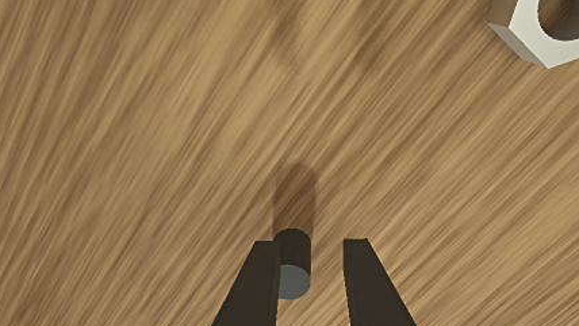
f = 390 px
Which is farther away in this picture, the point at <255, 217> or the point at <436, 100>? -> The point at <255, 217>
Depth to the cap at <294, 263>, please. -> 14.2 cm
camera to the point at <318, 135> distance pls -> 14.4 cm
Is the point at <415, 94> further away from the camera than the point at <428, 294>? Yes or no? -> No
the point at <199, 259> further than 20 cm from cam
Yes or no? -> No
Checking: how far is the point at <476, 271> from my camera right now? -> 16.5 cm
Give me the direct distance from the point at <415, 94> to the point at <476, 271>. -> 8.6 cm
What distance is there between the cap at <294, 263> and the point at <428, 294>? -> 7.1 cm
